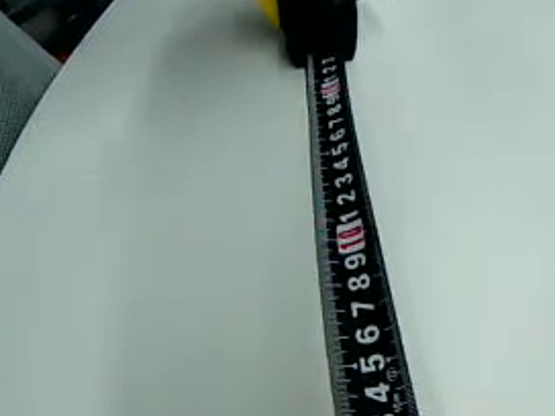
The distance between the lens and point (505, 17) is 0.262 meters.
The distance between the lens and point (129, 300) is 0.181 meters.
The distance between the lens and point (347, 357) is 0.131 meters.
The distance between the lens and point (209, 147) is 0.229 meters.
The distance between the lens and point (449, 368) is 0.127 meters.
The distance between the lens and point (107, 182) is 0.238 meters.
